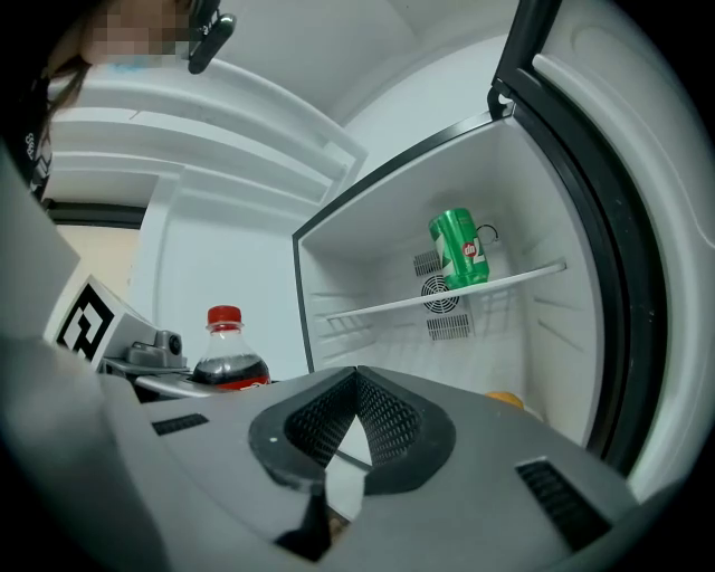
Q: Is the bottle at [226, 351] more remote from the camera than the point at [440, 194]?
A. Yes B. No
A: B
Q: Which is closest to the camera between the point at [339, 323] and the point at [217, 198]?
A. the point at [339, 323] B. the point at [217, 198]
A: A
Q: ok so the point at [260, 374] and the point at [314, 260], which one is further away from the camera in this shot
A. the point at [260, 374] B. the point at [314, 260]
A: B
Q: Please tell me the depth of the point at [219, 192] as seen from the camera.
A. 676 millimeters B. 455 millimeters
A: A
